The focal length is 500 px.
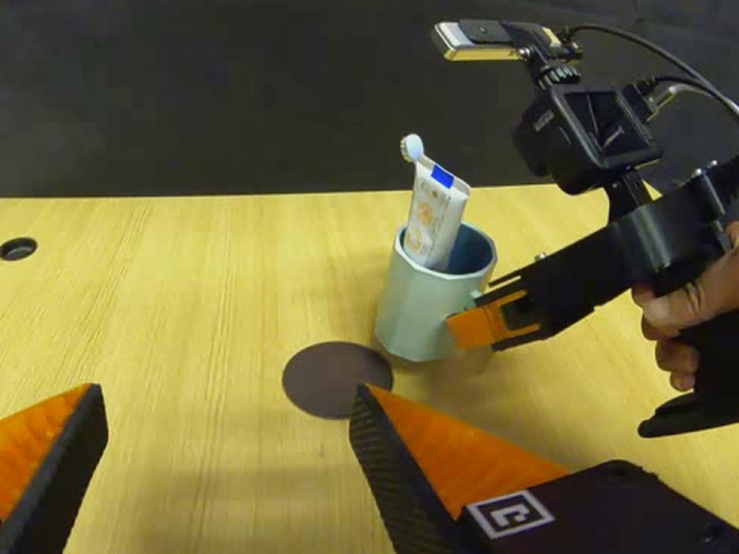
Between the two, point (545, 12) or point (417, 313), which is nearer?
point (417, 313)

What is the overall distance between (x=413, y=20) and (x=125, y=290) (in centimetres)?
51.0

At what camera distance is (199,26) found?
47.8 centimetres

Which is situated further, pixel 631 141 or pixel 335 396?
pixel 335 396

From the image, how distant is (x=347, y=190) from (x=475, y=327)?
0.443 meters

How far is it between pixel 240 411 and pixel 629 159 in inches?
14.42

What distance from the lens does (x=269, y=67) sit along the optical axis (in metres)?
0.544

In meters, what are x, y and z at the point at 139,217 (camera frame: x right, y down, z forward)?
(-0.322, -0.089, 0.628)

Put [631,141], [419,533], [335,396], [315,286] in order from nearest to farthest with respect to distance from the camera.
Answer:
[419,533]
[631,141]
[335,396]
[315,286]

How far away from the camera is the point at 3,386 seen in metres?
0.365

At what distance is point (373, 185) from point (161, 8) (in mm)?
420

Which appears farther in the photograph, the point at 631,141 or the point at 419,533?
the point at 631,141

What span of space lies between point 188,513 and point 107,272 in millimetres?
352

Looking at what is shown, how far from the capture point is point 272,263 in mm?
591

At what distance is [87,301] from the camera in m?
0.484

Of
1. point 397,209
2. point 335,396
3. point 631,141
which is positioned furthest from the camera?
point 397,209

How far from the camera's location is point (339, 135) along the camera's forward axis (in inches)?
25.51

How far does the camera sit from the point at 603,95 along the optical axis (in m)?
0.259

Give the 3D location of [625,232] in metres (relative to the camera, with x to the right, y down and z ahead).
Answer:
(0.143, -0.018, 0.243)

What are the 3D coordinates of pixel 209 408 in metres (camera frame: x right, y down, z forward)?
(-0.131, 0.137, 0.405)

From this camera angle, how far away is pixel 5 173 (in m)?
0.574

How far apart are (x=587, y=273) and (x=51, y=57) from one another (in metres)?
0.633

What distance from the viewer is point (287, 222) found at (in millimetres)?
668
